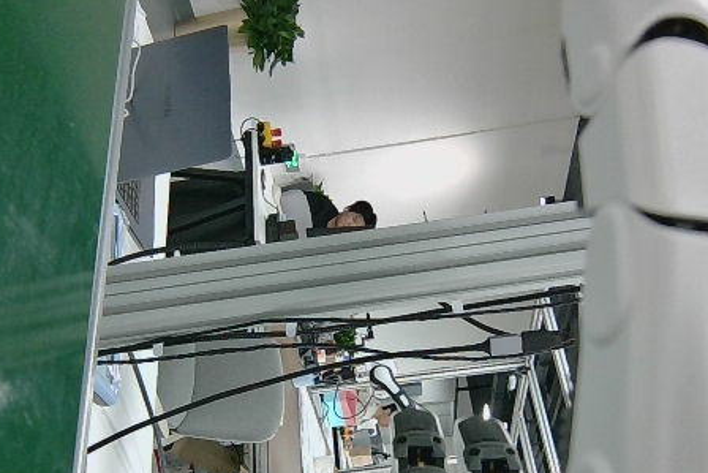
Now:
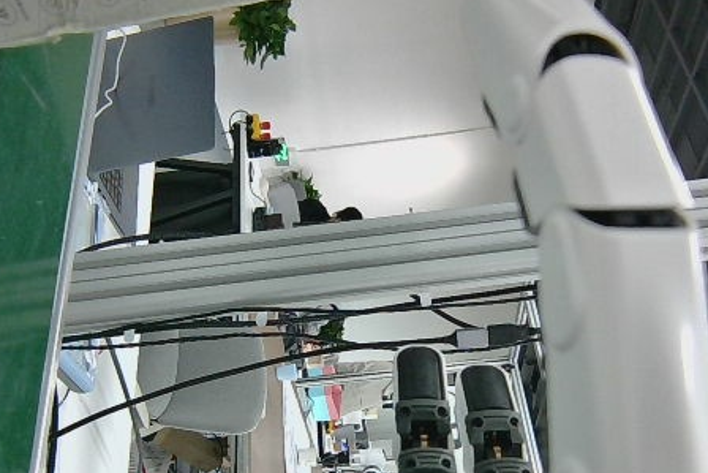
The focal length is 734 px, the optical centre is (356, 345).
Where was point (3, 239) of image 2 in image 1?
[40, 257]
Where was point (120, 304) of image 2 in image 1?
[148, 318]
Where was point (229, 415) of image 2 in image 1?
[247, 423]
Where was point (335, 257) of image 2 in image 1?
[365, 265]
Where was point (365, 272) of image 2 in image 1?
[396, 281]
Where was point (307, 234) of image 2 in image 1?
[335, 243]
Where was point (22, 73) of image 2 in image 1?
[54, 88]
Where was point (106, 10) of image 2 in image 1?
moved
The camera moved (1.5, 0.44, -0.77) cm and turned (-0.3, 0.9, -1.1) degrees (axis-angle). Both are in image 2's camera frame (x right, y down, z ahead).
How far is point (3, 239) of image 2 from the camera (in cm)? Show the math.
In image 1: (40, 257)
Lens distortion: small
Without the rotation = (40, 257) rotated by (0.3, -0.9, 1.1) degrees = (28, 246)
Shift in x = 28 − 3 = 25 px
Pixels from centre = 28 − 356 = -328 px
Depth = (focal length × move right − pixels from centre × move ahead) / shift = (734 × 1.5 − (-328) × (-0.77)) / 25 = (1101 − 252.56) / 25 = 848.44 / 25 = 33.9 cm
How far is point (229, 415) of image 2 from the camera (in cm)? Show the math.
In image 1: (247, 423)
Lens distortion: small
Without the rotation = (247, 423) rotated by (0.3, -0.9, 1.1) degrees = (234, 417)
Shift in x = 234 − 229 = 5 px, too small to triangulate
Estimated depth ≈ 191.9 cm
